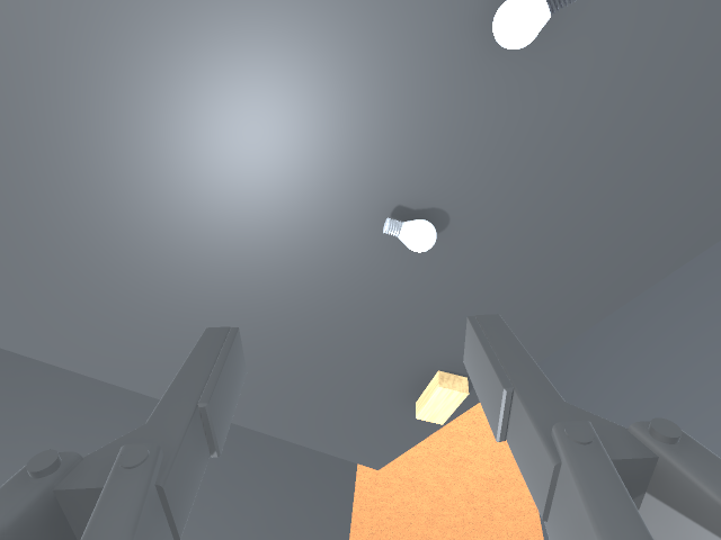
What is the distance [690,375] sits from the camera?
589 mm

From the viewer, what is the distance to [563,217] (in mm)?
300

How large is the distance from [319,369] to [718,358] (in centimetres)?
53.3

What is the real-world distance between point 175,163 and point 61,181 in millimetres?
100

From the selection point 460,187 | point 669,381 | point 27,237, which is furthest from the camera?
point 669,381

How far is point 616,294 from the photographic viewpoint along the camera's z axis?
1.125ft

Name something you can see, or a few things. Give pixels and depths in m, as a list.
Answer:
- bulb (412, 233): 0.298 m
- block (442, 397): 0.435 m

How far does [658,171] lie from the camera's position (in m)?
0.270

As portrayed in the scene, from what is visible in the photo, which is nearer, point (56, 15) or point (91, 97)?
point (56, 15)

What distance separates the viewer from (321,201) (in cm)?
31.2

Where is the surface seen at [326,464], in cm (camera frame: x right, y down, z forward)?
(-5.7, 32.2, 70.0)

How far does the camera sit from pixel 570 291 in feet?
1.136

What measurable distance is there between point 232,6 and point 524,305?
0.303 meters

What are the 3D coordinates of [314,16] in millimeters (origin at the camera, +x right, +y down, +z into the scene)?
(-25, -139, 231)

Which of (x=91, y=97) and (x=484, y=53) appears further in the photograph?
(x=91, y=97)

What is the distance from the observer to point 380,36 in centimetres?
23.4

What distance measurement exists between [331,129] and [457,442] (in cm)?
194.4

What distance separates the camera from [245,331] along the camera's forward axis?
0.428m
